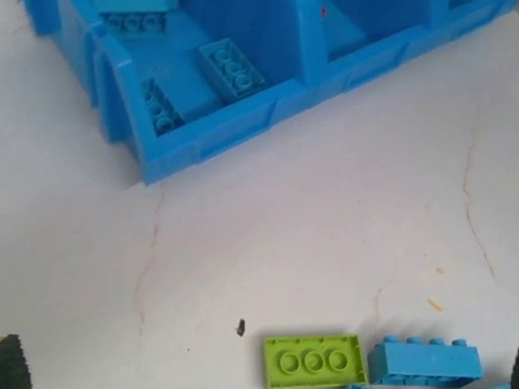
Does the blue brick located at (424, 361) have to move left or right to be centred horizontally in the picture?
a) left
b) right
a
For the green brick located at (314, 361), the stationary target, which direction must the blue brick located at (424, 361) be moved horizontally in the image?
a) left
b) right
a
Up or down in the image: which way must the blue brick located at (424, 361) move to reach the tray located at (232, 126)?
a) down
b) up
b
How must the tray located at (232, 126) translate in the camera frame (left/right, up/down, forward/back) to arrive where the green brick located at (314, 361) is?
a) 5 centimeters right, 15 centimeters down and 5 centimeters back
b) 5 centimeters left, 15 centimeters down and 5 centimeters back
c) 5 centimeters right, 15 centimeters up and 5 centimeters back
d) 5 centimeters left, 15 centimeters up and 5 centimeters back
a
